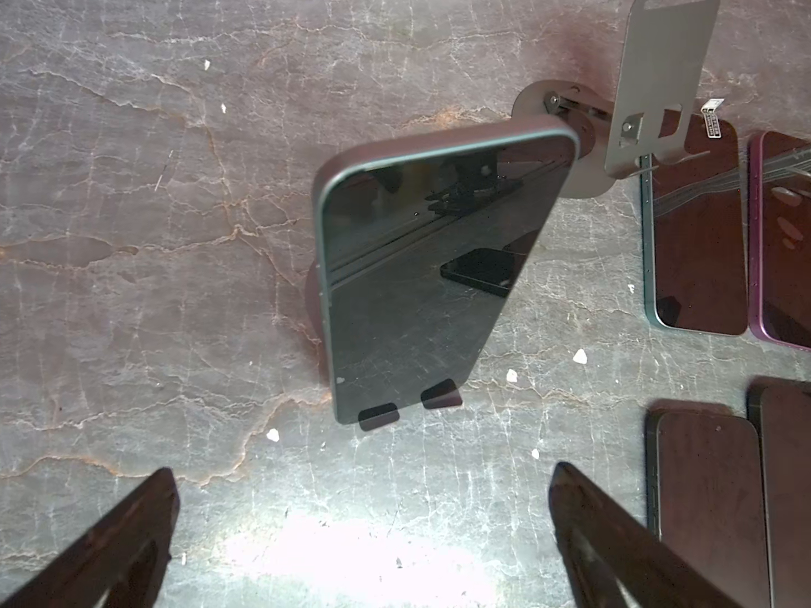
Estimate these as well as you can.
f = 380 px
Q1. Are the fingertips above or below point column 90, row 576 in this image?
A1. above

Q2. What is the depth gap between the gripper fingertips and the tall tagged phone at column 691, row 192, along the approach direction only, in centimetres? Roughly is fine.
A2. 19

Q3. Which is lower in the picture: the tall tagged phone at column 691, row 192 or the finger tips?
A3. the finger tips

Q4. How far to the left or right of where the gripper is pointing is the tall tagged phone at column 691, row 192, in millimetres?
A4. 230 right

